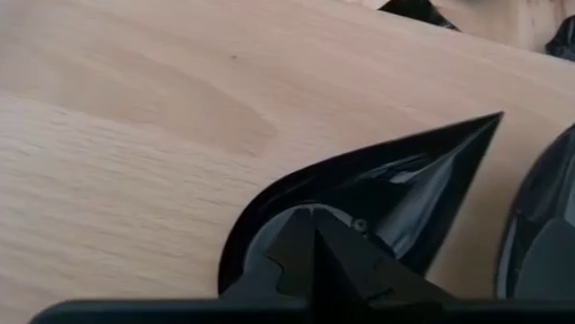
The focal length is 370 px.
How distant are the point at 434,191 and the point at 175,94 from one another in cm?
9.5

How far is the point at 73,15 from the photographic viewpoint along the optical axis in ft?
0.462

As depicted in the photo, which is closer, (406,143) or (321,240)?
(321,240)

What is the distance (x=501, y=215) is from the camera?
0.422 feet

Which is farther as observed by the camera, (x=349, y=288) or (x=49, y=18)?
(x=49, y=18)

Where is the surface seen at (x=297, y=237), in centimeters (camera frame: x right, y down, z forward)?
(0.2, 1.7, 8.4)

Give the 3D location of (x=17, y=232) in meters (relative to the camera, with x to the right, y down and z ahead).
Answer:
(-0.081, 0.021, 0.108)

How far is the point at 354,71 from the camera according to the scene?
0.145 m

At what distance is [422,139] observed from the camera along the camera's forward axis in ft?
0.413

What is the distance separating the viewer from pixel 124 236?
11.1cm

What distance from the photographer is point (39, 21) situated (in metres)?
0.138

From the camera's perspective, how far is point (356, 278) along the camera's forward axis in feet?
0.216

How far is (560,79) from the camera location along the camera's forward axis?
0.155m

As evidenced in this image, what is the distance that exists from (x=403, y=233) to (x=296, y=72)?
0.070 metres

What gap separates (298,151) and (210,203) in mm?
35

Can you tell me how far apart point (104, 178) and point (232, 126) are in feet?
0.148

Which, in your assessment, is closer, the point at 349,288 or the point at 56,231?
the point at 349,288
